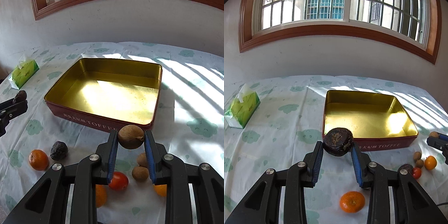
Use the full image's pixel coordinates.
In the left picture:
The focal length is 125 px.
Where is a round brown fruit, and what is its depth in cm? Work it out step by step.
Position in the image: (131, 136)
Endpoints: (130, 124), (130, 149)
Span in pixels = 149 - 124 = 25 px
Physical span ≈ 2.4 cm
Depth = focal length × physical span / span in pixels = 125 × 2.4 / 25 = 12.0 cm
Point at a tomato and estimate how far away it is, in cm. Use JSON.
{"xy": [118, 181], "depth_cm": 14.5}
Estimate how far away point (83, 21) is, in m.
0.585
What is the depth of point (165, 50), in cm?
44.6
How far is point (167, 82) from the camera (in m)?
0.317
